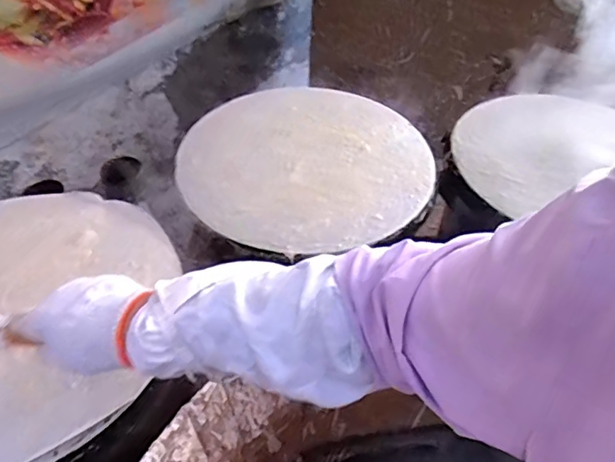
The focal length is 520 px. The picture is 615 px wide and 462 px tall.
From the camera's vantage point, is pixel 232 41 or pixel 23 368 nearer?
pixel 23 368

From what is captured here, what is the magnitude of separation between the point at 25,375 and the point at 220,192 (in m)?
0.327

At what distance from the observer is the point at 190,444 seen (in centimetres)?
62.9

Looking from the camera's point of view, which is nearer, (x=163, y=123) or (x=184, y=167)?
(x=184, y=167)

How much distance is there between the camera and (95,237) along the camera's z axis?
2.176 feet

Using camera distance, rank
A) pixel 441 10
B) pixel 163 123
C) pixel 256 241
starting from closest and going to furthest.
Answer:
pixel 256 241 → pixel 441 10 → pixel 163 123

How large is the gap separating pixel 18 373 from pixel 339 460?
2.214 feet

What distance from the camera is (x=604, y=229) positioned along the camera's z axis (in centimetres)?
19.4

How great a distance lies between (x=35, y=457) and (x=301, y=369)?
0.285 metres

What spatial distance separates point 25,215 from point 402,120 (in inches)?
22.60

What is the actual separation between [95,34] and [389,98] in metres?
0.751

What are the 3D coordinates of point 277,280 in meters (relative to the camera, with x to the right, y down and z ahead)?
(-0.023, 0.039, 0.410)

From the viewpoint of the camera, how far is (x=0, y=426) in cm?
50.3

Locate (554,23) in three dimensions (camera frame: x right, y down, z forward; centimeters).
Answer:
(52.4, -43.9, 111.0)

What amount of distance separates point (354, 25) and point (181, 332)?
1.153 meters

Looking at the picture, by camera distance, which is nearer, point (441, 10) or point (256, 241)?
point (256, 241)

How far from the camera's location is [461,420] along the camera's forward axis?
11.74 inches

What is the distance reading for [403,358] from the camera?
1.066 feet

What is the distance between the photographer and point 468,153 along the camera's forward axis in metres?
0.816

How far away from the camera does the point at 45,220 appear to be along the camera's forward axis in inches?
26.92

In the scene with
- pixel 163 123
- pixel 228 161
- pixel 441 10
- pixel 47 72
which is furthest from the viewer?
pixel 163 123

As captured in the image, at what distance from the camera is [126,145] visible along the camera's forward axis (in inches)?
53.03

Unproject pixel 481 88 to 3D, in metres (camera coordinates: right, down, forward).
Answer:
(0.426, -0.347, 1.279)
